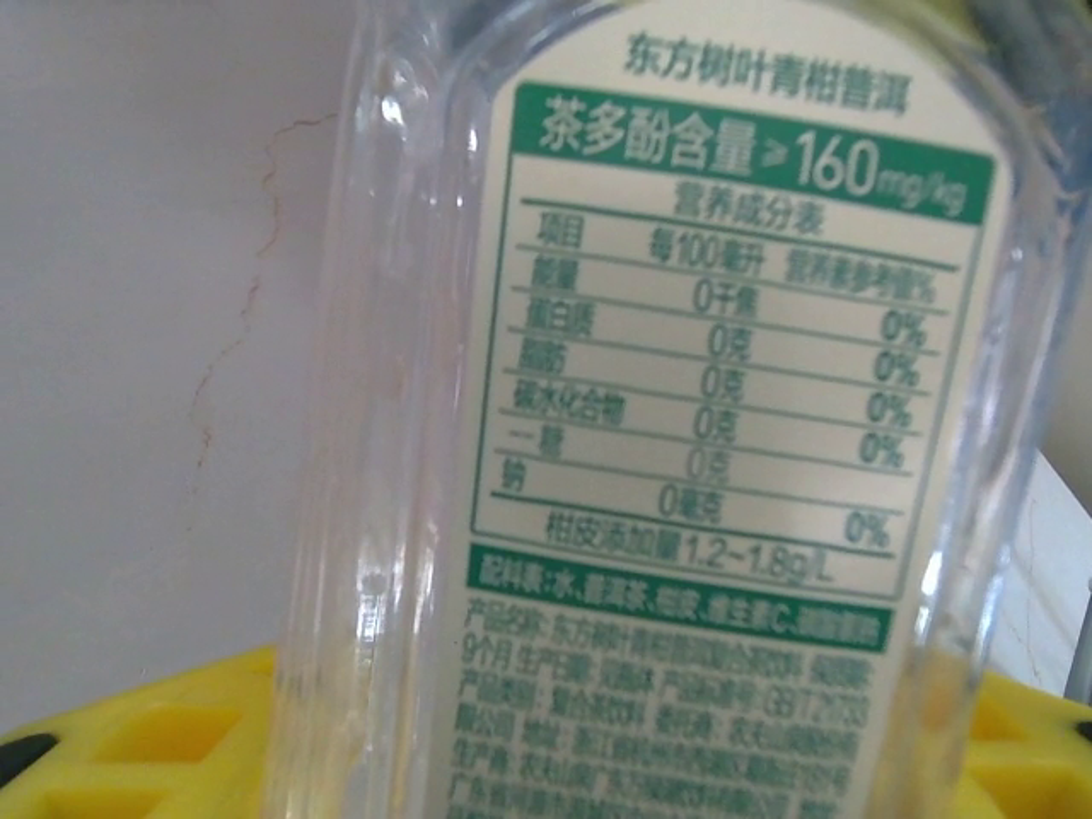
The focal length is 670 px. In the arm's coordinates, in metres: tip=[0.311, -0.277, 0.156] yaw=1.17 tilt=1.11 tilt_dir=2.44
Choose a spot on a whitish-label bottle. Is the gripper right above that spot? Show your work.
Whitish-label bottle: pixel (683, 427)
Spot straight below the gripper: (558, 658)
Error right in the image ≈ -0.021 m (measured parallel to the ground, though from here the point appears right of the landing spot)
Error up in the image ≈ 0.003 m
Image right, in the arm's axes = (cos(yaw), sin(yaw)) = (cos(1.17), sin(1.17)) = (0.390, 0.921)
Image up, in the arm's axes = (-sin(yaw), cos(yaw)) = (-0.921, 0.390)
Move = error right × image right + error up × image up = -0.021 × (0.390, 0.921) + 0.003 × (-0.921, 0.390) = (-0.011, -0.018) m
Target = tip + move = (0.311, -0.277) + (-0.011, -0.018) = (0.300, -0.295) m
Distance to move = √((-0.011)² + (-0.018)²) = 0.021 m
Lined up (within 0.02 m)? 0.021 ≥ 0.02, so no
